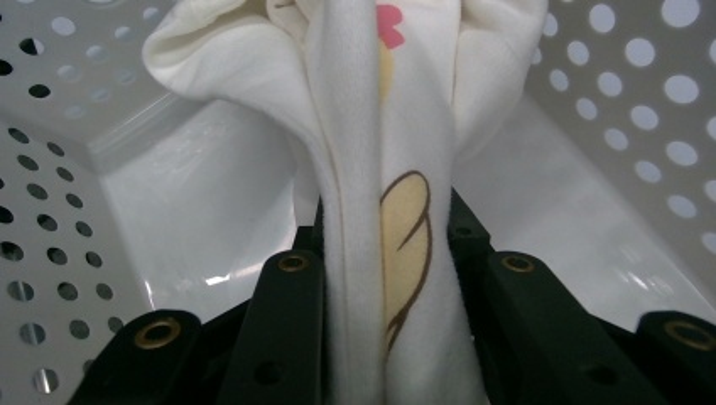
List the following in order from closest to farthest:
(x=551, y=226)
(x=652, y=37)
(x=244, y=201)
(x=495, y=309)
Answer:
(x=495, y=309)
(x=652, y=37)
(x=551, y=226)
(x=244, y=201)

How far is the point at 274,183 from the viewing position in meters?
0.169

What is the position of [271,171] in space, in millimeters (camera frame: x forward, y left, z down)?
(171, 41, -15)

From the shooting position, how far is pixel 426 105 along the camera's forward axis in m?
0.083

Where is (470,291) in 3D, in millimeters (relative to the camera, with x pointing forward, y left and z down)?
(82, -25, 20)

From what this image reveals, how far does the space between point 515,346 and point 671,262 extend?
11.7 centimetres

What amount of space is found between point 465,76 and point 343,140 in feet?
0.128

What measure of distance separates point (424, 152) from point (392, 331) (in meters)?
0.038

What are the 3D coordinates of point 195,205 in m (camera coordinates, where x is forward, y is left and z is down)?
(0.173, 0.077, 0.001)

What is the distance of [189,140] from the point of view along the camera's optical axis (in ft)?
0.596

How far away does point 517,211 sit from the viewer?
0.488 ft

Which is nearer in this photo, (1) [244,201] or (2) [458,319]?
(2) [458,319]

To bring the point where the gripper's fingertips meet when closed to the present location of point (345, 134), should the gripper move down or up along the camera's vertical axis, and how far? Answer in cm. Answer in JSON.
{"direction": "up", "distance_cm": 2.2}

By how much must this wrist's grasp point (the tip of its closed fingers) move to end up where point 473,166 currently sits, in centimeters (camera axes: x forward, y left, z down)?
(4.3, -4.0, -2.3)

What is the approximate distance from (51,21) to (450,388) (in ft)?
0.613

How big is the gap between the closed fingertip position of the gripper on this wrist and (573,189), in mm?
85

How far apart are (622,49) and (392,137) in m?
0.082

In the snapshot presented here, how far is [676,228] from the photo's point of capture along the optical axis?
12.7 centimetres

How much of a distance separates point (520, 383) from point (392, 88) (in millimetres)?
62

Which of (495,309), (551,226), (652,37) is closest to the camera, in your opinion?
(495,309)

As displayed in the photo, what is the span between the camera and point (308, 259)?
3.02 inches

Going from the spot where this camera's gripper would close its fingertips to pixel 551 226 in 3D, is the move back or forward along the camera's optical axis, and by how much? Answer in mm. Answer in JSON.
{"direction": "forward", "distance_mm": 32}

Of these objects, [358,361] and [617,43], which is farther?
[617,43]

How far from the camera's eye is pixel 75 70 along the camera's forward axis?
158 millimetres

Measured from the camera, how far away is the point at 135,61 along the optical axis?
168 mm

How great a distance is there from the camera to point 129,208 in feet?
0.584

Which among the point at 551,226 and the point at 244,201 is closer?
the point at 551,226
